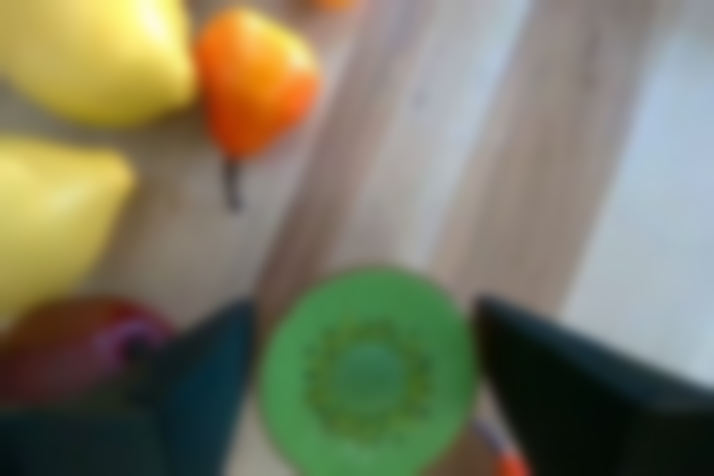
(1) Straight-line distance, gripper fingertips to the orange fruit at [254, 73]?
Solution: 6.4 centimeters.
